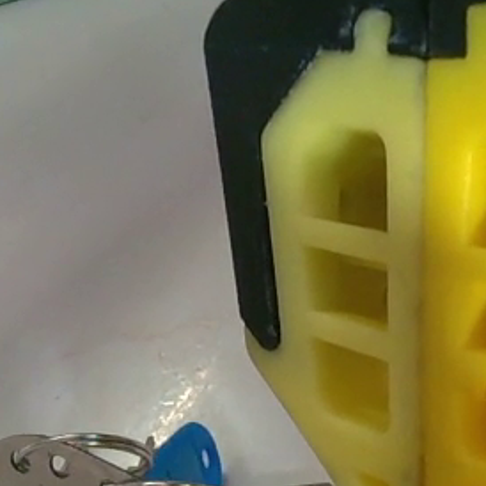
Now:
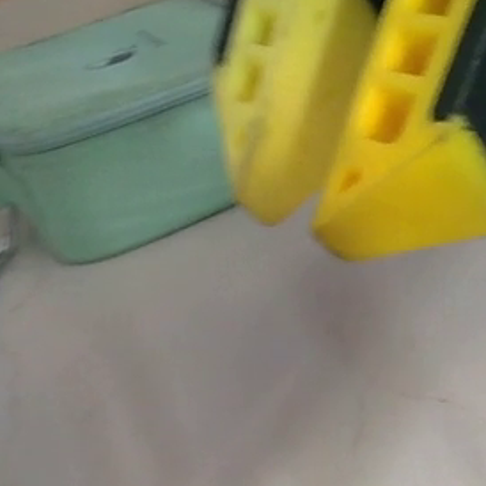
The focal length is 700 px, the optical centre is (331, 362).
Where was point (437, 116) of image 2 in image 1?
moved
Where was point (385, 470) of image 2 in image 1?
hidden
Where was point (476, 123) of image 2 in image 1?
moved
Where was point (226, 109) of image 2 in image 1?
moved
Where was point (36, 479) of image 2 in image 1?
out of view
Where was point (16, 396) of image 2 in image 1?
out of view
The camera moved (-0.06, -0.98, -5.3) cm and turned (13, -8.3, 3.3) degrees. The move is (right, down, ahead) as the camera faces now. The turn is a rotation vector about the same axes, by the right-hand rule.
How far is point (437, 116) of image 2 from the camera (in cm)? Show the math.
In image 1: it moved, so can't triangulate
Depth by eye ≈ 12.3 cm
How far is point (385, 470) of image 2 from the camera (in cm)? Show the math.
In image 1: hidden, so can't triangulate
Depth by eye ≈ 27.2 cm
